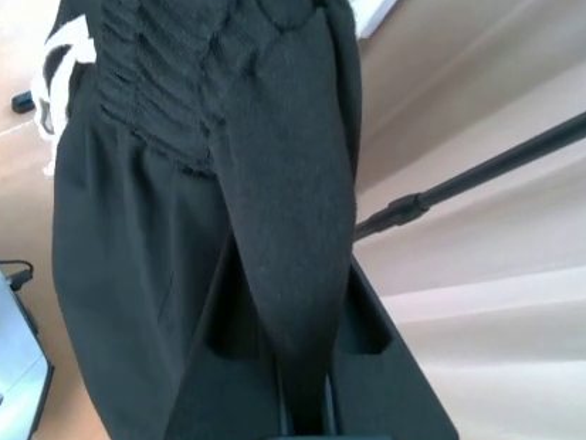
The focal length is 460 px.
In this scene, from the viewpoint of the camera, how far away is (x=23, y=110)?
1.16 m

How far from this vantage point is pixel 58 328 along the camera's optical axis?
41.52 inches

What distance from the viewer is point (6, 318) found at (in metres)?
0.80

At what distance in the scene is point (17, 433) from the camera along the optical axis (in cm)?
72.9

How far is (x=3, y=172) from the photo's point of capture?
1.09 meters

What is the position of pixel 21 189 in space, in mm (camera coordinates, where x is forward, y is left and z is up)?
(1105, 701, 80)

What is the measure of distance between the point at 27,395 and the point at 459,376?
3.261ft

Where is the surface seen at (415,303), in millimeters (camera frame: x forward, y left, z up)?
(1158, -297, -207)

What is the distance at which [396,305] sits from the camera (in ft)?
4.00

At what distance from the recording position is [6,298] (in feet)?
2.67

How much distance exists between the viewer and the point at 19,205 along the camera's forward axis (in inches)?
42.98

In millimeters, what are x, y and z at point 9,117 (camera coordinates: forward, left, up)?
(1137, 757, 276)

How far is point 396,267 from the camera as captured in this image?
1137mm
